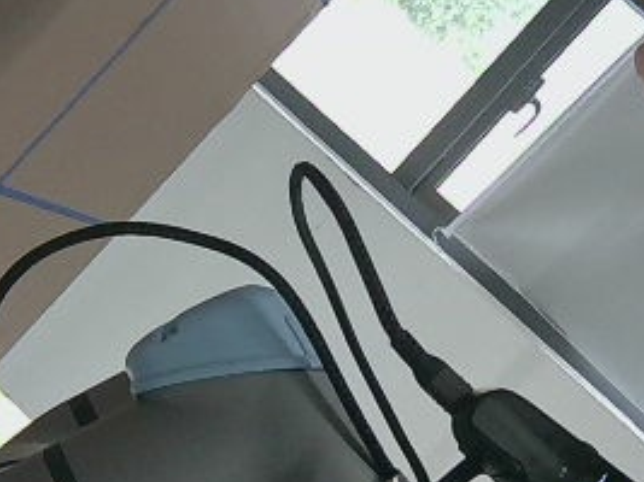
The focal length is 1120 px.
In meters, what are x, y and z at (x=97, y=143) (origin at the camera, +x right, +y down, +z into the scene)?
(-0.237, -0.103, 1.201)

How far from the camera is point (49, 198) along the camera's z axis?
1.209 m

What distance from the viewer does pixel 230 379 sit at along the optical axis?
45.7 cm

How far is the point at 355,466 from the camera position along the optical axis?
455 millimetres

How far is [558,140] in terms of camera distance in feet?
8.894

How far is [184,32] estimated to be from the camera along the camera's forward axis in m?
1.173

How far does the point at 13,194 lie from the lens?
1.129m

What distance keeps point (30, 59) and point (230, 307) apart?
554mm

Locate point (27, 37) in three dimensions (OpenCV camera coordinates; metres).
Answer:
(-0.238, -0.164, 0.925)

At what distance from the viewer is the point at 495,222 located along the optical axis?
2.719m

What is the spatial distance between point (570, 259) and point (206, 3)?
66.82 inches

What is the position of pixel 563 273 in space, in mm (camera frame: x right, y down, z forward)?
(580, 78, 2676)

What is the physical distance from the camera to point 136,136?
127.9cm

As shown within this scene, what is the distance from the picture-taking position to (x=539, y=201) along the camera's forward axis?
2.707 metres
